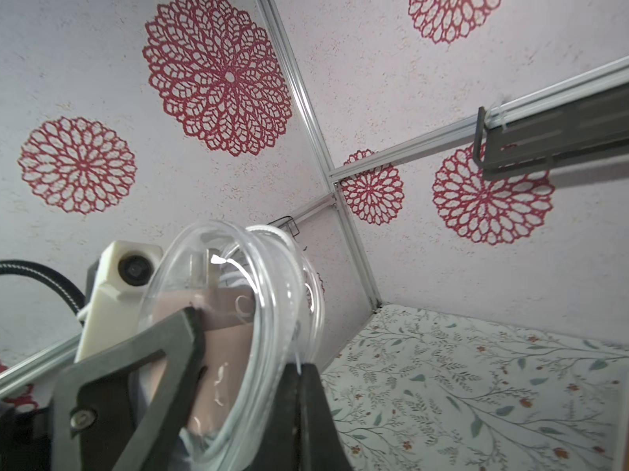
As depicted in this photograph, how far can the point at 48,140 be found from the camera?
436mm

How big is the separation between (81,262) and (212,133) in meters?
0.370

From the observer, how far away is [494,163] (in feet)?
1.351

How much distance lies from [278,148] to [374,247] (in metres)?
0.404

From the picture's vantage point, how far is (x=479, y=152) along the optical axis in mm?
445

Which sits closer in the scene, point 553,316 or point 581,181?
point 581,181

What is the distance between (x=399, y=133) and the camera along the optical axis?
63.0cm

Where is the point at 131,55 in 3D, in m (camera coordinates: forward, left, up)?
(0.520, 0.385, 0.351)

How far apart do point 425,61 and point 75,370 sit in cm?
65.1

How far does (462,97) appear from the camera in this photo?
1.690 ft

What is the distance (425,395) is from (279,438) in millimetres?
577

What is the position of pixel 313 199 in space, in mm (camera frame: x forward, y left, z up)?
(803, 8, 103)

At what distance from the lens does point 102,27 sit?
490 millimetres

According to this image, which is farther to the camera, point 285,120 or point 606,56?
point 285,120

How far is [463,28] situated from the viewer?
1.548ft

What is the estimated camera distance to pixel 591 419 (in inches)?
16.16

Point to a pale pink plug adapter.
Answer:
[227, 350]
